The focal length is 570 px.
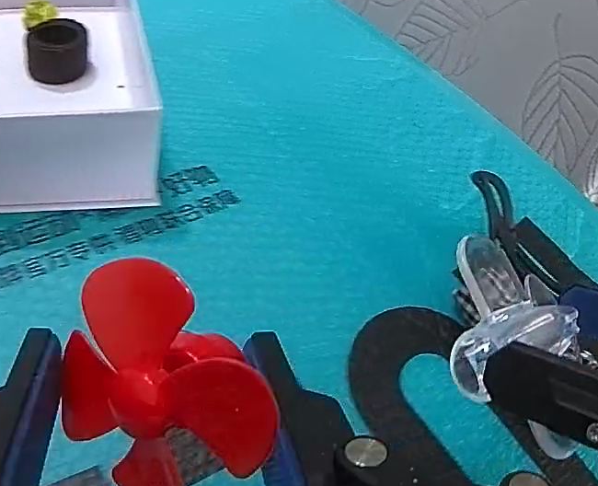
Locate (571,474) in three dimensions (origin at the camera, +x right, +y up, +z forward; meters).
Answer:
(0.135, -0.107, 0.228)

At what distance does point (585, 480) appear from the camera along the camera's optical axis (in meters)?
0.23

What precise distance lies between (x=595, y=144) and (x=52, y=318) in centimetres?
48.0

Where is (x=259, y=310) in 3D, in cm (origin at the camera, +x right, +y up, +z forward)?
(-1.7, -2.9, 24.6)

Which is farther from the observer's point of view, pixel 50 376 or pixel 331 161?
pixel 331 161

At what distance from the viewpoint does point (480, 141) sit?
380mm

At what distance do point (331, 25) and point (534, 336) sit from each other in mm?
355

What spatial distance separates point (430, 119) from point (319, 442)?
33.3cm

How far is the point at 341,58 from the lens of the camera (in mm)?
414

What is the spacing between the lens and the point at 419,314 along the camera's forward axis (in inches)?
10.62

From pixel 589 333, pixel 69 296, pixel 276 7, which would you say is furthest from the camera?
pixel 276 7

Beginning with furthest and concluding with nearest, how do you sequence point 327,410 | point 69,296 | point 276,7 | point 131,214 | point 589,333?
point 276,7, point 131,214, point 69,296, point 589,333, point 327,410

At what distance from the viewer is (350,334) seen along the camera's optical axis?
0.820 feet

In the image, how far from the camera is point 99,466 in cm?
18.1

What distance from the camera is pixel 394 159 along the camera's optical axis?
347 millimetres

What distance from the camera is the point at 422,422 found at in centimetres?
23.0

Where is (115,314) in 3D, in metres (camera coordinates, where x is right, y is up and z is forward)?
(-0.034, -0.014, 0.101)

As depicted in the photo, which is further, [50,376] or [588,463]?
[588,463]

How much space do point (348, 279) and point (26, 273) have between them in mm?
149

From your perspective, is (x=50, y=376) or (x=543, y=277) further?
(x=543, y=277)

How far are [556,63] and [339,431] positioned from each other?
507mm

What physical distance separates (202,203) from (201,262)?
3.9 centimetres

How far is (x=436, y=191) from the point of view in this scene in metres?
0.34
